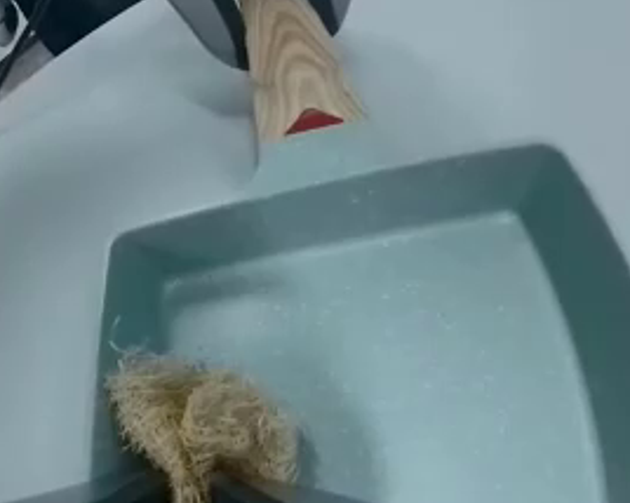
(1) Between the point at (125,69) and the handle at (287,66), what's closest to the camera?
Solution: the handle at (287,66)
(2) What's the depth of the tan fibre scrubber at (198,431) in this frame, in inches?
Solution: 3.9 in
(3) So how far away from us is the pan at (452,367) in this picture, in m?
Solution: 0.114 m
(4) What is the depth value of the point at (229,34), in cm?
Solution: 13.7 cm
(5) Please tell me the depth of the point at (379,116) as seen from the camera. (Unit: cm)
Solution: 17.5 cm
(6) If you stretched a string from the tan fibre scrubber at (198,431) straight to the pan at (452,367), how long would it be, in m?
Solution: 0.084 m
